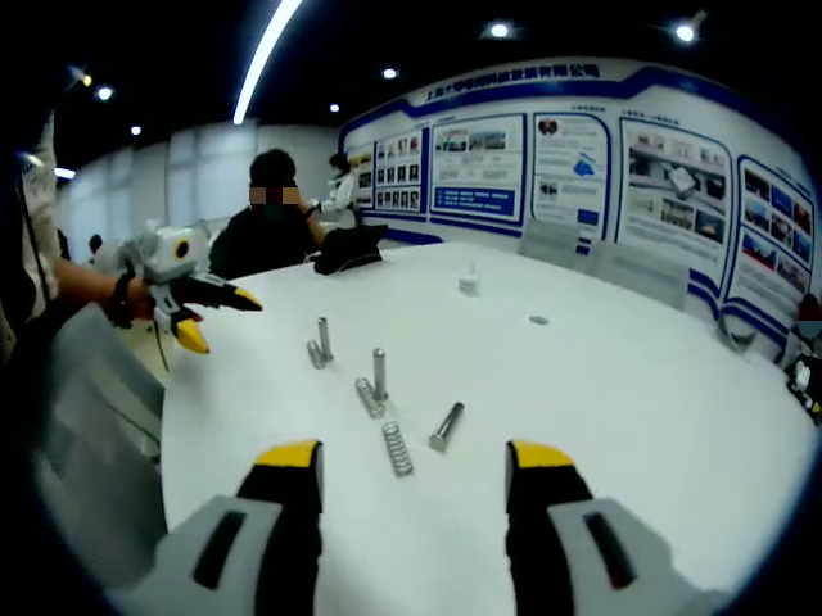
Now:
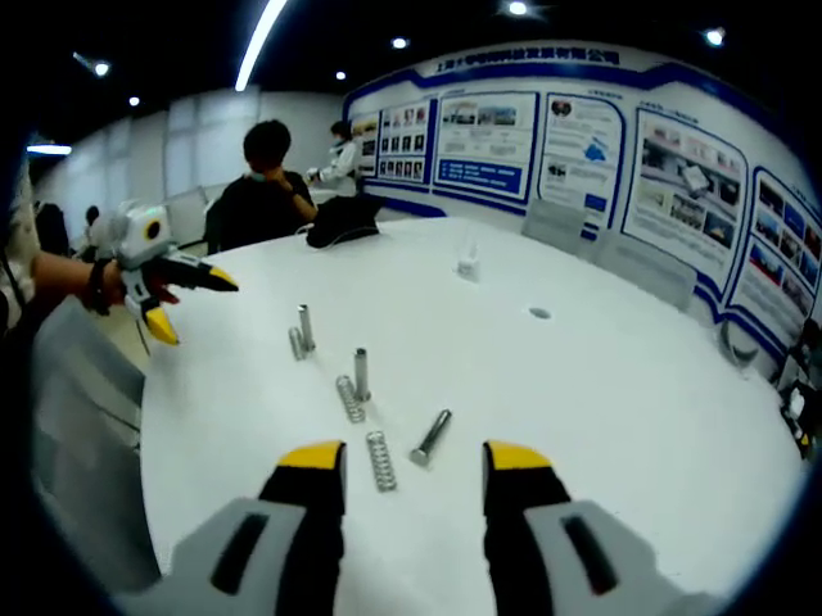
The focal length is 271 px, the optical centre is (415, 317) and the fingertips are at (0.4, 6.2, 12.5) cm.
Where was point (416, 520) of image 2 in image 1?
[434, 500]
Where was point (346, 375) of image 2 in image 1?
[364, 377]
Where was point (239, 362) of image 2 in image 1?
[259, 373]
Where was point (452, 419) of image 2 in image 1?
[464, 410]
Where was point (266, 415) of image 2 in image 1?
[289, 415]
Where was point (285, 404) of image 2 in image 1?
[308, 406]
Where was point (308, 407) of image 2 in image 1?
[330, 407]
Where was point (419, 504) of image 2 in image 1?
[435, 489]
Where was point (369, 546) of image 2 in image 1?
[385, 530]
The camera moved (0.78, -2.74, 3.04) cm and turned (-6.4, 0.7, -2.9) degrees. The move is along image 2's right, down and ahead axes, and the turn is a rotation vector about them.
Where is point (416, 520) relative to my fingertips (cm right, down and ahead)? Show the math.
Same point in image 1: (434, 500)
Lens distortion: too large to triangulate
Depth by eye ~ 15.4 cm
Right of the camera ~ 0.1 cm
Down from the camera ~ 14.5 cm
From the fingertips = (right, down, depth) - fingertips = (0.1, 14.5, 15.4) - (0.4, 6.2, 12.5) = (-0.3, 8.3, 2.9) cm
Would the fingertips close on that exact spot? no
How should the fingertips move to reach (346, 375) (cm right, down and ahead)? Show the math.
Same point in image 1: (364, 377)
Lens distortion: small
Without the rotation = (364, 377) rotated by (6.4, -0.7, 2.9) degrees = (359, 343)
Shift in y = 343 - 375 = -32 px
Pixels from centre = 343 - 317 = 26 px
Depth = (focal length * move down - pixels from centre * move ahead) / shift = (271 * (-2.74) - 26 * 3.04) / (-32) = (-742.54 - 79.04) / (-32) = -821.58 / (-32) = 25.7 cm
Right of the camera ~ -6.8 cm
Down from the camera ~ 5.7 cm
From the fingertips = (right, down, depth) - fingertips = (-6.8, 5.7, 25.7) - (0.4, 6.2, 12.5) = (-7.2, -0.5, 13.2) cm
Would the fingertips close on that exact spot? no
